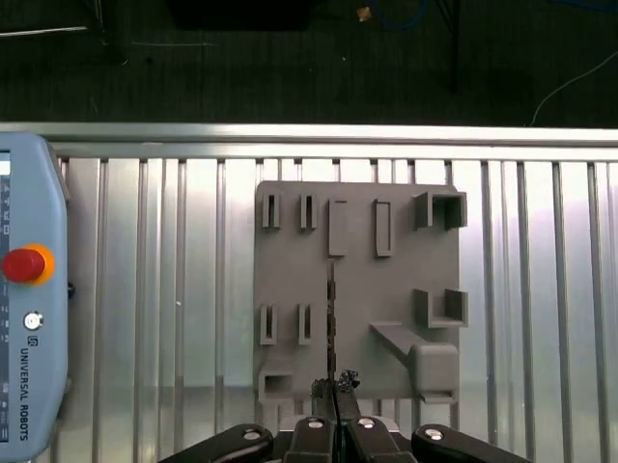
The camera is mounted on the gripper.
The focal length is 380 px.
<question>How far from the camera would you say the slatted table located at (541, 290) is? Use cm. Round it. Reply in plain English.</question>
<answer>About 40 cm from the camera.</answer>
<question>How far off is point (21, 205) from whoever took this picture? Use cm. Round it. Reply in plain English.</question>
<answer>That's 34 cm.</answer>
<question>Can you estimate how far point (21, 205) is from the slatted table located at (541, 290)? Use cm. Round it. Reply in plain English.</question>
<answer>About 51 cm apart.</answer>
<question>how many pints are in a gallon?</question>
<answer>8 pints</answer>
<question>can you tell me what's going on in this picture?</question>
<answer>a robot gripper is reaching over a grey board with slots and holders on a ribbed metal table, with a universal robots pendant off to the left.</answer>
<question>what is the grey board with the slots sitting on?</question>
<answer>it's sitting on the ribbed metal table.</answer>
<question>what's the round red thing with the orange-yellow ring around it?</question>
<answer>it's an emergency stop button.</answer>
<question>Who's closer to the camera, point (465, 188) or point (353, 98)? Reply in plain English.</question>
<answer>Point (465, 188) sits closer.</answer>
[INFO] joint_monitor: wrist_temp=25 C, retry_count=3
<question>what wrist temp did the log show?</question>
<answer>the log showed a wrist temp of 25 c.</answer>
